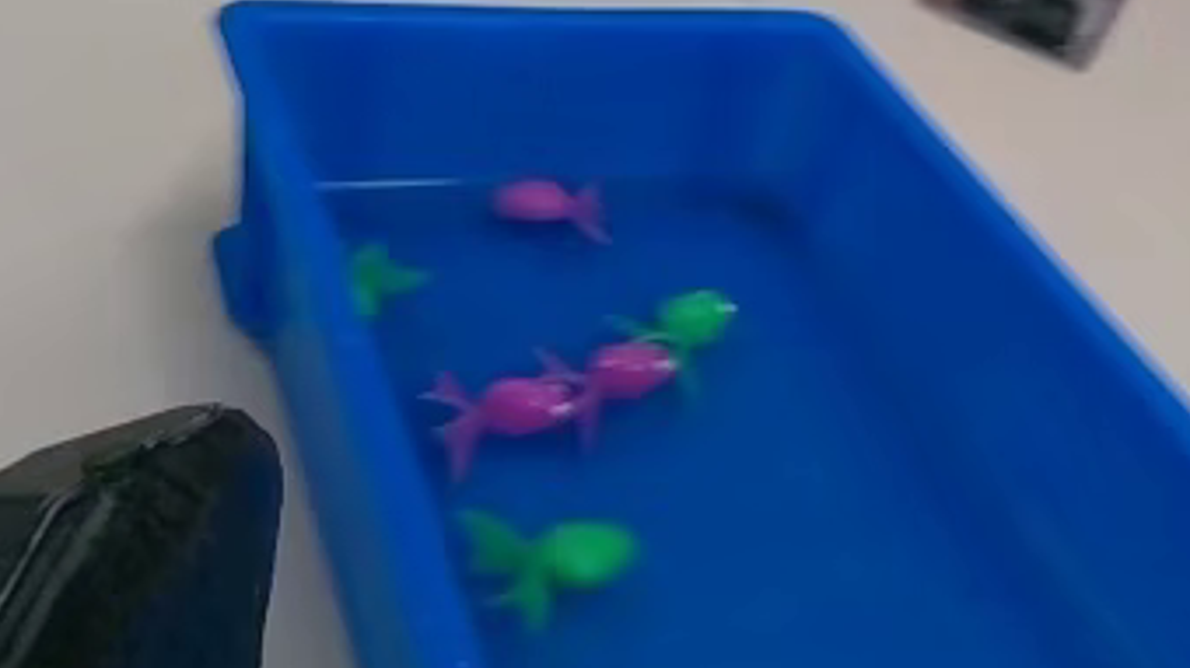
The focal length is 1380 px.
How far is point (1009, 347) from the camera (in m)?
0.36
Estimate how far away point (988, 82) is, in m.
0.60
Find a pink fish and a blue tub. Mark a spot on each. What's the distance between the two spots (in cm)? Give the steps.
Pink fish: at (516, 403), depth ≈ 33.9 cm
Blue tub: at (929, 515), depth ≈ 34.7 cm
Offset across the image ≈ 10.7 cm
Depth offset = 34.7 - 33.9 = 0.8 cm
Straight-line distance = √(offset across the image² + depth offset²) = √(10.7² + 0.8²) = 10.7 cm
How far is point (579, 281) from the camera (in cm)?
39.2
